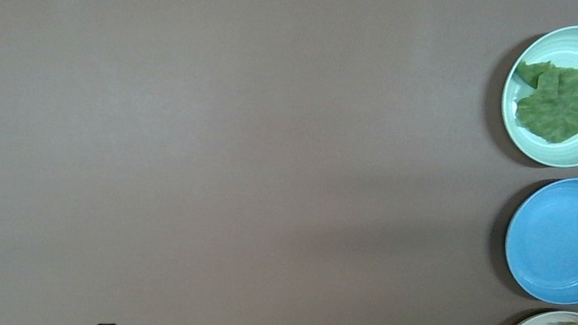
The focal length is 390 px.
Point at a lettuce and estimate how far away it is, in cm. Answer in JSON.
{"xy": [550, 103], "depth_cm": 56.5}
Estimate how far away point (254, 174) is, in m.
0.601
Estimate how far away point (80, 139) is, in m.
0.593
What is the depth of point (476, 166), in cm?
59.8
